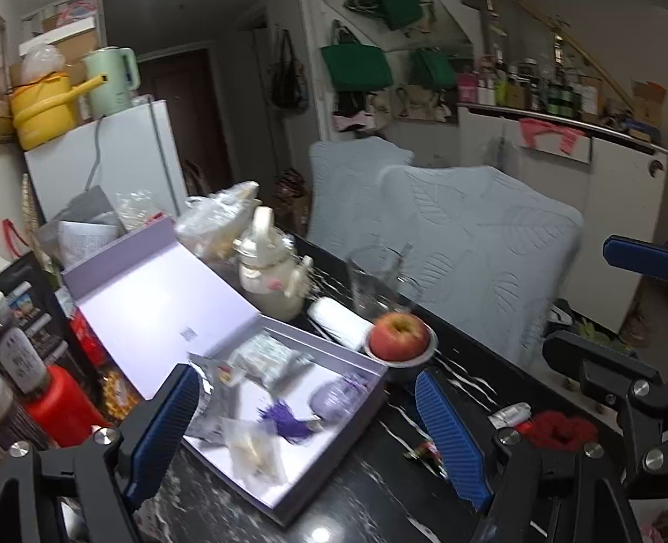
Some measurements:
Work out how far point [439, 283] is from the camera's viewpoint. Tell me briefly. Answer: 25.1 inches, roughly.
Give the depth of point [429, 90] relative to the camera. Tell me briefly. Answer: Looks like 86.4 inches.
I'd like to know how much farther point [550, 226] is than point [187, 357] from where the camera is. Tell me briefly. Answer: Close to 2.6 inches.
So how far is point [187, 357] from point [387, 421]? Tell me briefly. Answer: Looks like 10.8 inches.
Compute the depth of point [387, 421] in camera coordinates. Tell me briefly. Answer: Around 14.8 inches.
Determine whether point [90, 206] is positioned at a distance of less than 8 inches from the camera. Answer: No.
Where along the depth axis is point [277, 533], counting from the camera? Tell me briefly. Answer: 10.1 inches or so.
